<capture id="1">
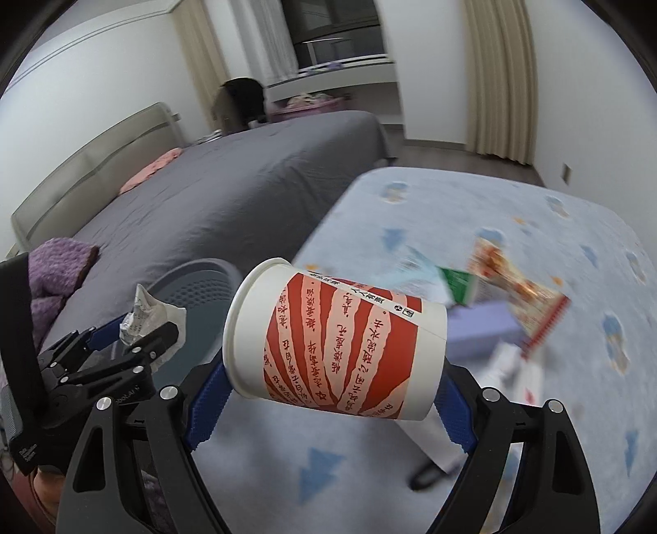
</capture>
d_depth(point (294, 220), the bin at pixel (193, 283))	317 mm.
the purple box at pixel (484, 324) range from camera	183 mm.
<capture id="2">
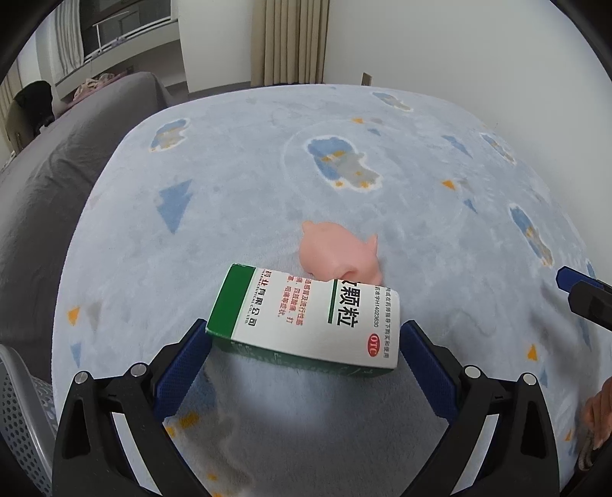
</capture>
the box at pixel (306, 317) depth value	92 mm.
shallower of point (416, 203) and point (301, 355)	Point (301, 355).
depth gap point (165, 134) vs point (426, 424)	140 mm.
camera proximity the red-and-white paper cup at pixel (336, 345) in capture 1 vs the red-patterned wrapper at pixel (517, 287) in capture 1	The red-and-white paper cup.
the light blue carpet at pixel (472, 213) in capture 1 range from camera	356 mm.
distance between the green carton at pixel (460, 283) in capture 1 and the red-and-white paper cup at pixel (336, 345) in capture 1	165 mm.
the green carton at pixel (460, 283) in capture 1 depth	203 mm.
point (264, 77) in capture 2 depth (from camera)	1348 mm.
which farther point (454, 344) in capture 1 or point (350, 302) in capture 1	Point (454, 344) in capture 1.
